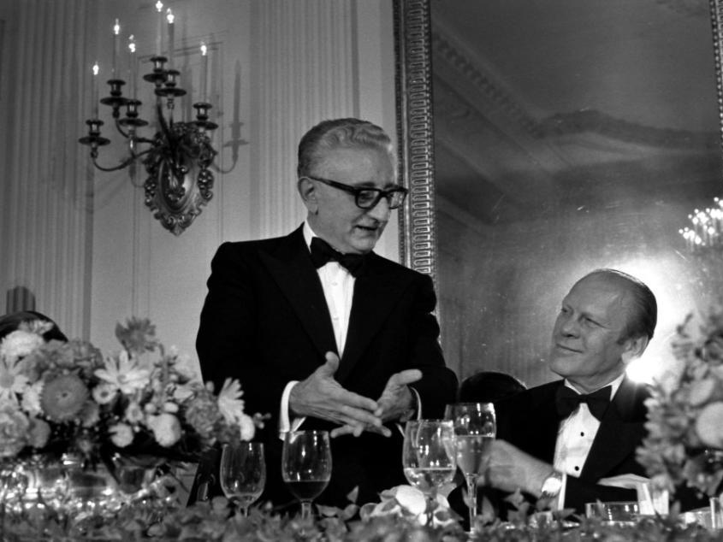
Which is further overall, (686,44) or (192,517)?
(686,44)

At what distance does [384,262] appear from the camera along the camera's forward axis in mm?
2906

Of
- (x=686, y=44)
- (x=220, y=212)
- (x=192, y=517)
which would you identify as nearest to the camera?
(x=192, y=517)

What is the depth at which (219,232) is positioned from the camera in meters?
4.83

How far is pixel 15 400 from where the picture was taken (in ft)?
5.51

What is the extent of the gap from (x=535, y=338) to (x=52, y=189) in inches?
95.0

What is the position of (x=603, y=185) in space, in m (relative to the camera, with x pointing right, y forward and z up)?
(0.91, 4.15, 0.32)

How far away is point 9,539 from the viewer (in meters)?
1.68

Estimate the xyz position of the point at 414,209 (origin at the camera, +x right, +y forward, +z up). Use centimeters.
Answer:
(21, 440, 24)

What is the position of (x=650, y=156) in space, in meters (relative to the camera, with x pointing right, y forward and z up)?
(1.06, 4.08, 0.42)

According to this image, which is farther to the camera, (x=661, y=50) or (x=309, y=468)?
(x=661, y=50)

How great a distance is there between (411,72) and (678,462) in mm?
3336

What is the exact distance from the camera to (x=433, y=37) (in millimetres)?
4504

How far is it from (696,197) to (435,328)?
5.16ft

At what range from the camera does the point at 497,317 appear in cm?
424

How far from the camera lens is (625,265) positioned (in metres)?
4.08

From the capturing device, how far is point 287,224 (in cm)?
465

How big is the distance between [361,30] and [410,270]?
2.05 metres

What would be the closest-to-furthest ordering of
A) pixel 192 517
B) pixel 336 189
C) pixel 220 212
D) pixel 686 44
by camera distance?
pixel 192 517
pixel 336 189
pixel 686 44
pixel 220 212

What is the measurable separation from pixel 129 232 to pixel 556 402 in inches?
108

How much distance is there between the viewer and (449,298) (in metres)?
4.33

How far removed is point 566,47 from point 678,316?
3.71 ft
